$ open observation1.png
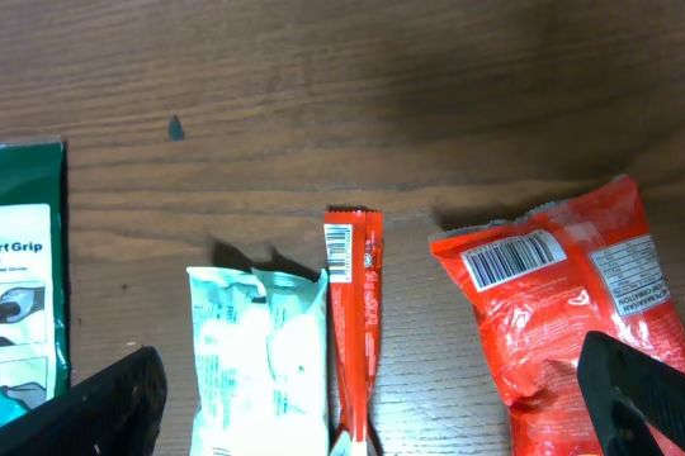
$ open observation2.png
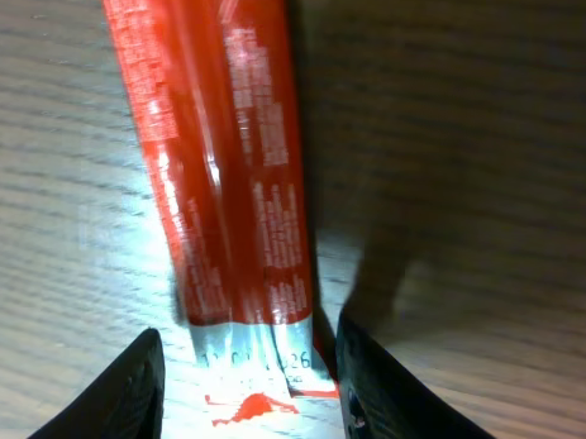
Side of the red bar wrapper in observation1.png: right.
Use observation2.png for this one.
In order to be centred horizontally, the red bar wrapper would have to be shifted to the right.
